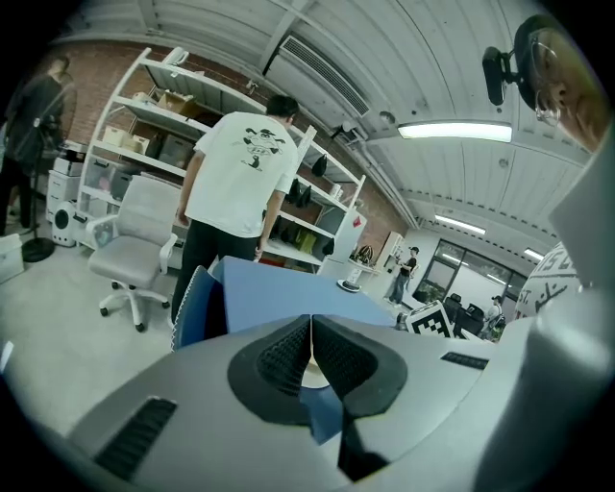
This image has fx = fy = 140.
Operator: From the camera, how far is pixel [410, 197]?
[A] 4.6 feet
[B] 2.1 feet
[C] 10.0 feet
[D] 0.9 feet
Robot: C
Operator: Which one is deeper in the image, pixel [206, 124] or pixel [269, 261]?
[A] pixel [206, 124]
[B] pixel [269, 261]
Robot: B
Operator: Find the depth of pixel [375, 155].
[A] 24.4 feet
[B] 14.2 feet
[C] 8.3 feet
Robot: C
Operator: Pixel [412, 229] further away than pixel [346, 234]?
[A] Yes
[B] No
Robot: A
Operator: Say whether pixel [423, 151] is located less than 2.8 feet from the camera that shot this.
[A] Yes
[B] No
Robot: B
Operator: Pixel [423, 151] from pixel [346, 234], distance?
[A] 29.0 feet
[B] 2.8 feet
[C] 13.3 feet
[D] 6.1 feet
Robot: D
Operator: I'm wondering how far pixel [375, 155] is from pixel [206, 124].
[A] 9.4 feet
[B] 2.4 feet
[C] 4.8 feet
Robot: A
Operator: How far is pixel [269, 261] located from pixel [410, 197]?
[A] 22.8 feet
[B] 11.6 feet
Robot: B
